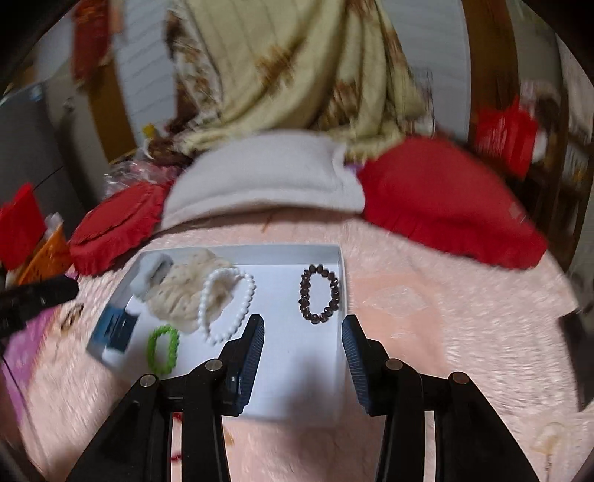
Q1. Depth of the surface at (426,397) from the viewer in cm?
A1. The depth is 6.2 centimetres.

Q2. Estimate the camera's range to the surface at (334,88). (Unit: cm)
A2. About 63.9 centimetres from the camera.

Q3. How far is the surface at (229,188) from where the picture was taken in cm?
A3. Estimated at 35.8 centimetres.

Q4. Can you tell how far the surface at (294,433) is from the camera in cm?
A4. Maybe 16.2 centimetres.

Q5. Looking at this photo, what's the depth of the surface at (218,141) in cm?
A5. That's 69.8 centimetres.

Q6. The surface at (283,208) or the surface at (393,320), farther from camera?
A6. The surface at (283,208), by depth.

